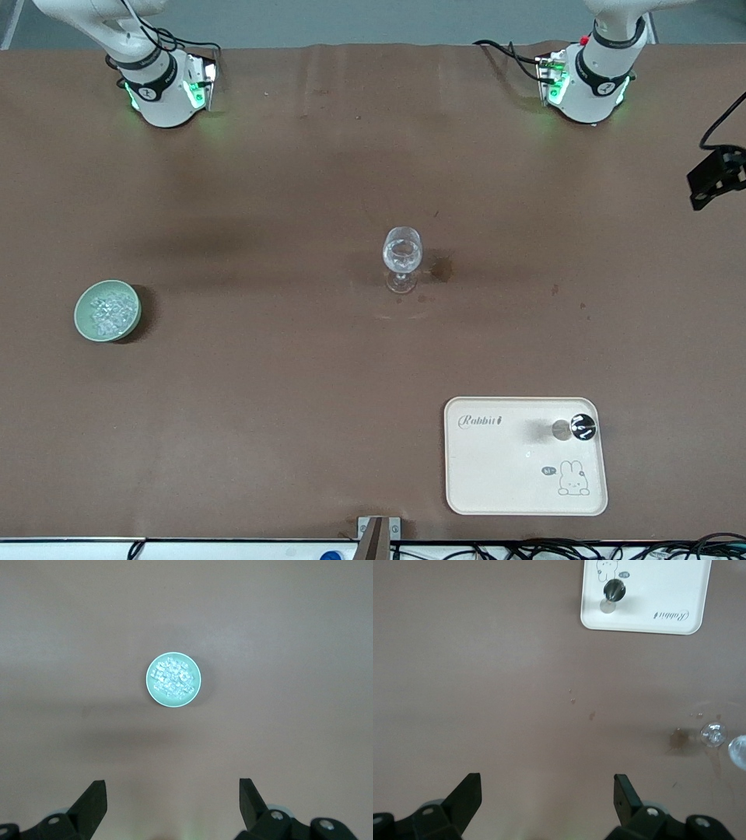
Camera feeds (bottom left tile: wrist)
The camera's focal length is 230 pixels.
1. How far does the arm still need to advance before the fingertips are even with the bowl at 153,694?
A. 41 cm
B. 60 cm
A
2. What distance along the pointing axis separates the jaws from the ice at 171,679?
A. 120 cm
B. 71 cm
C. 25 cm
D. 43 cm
D
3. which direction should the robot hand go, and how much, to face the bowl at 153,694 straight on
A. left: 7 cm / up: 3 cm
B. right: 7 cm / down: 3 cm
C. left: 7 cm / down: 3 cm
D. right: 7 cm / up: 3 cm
A
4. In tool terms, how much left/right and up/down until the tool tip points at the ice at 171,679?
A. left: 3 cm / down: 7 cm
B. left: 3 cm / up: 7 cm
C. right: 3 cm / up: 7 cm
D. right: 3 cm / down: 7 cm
B
